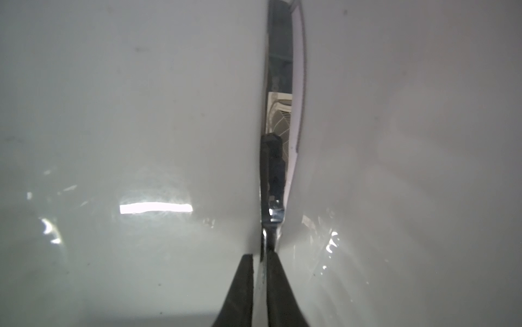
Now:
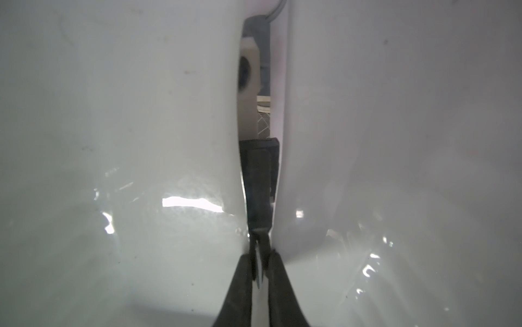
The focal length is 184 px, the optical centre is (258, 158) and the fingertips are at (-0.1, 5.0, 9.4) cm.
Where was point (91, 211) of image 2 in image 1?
[26, 217]
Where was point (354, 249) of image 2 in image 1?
[323, 231]
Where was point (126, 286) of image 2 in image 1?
[79, 299]
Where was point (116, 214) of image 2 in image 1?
[61, 222]
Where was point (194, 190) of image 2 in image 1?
[155, 189]
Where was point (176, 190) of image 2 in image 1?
[132, 192]
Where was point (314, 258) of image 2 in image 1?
[291, 248]
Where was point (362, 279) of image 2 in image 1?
[326, 255]
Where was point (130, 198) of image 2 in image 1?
[77, 202]
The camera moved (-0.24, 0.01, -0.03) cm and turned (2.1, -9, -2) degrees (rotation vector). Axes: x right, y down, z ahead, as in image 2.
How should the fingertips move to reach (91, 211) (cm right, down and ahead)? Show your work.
In image 1: (26, 217)
Lens distortion: small
Without the rotation = (26, 217) rotated by (-2.1, 9, 2) degrees = (85, 208)
Disparity in x = 85 - 91 = -6 px, too small to triangulate
Depth: about 8.1 cm
Right of the camera = (x - centre x) * depth / focal length = (91 - 258) * 8.1 / 184 = -7.4 cm
Down from the camera = (y - centre y) * depth / focal length = (211 - 158) * 8.1 / 184 = 2.3 cm
Offset = (right, down, depth) - fingertips = (-7.4, 2.3, 8.1) - (-0.1, 5.0, 9.4) = (-7.3, -2.7, -1.3) cm
Would the fingertips close on that exact spot? no
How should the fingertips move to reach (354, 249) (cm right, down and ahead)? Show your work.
In image 1: (323, 231)
Lens distortion: small
Without the rotation = (323, 231) rotated by (-2.1, 9, 2) degrees = (356, 248)
Disparity in x = 356 - 354 = 2 px, too small to triangulate
Depth: about 9.0 cm
Right of the camera: about 4.8 cm
Down from the camera: about 4.2 cm
Offset = (right, down, depth) - fingertips = (4.8, 4.2, 9.0) - (-0.1, 5.0, 9.4) = (4.9, -0.8, -0.4) cm
Would the fingertips close on that exact spot? maybe
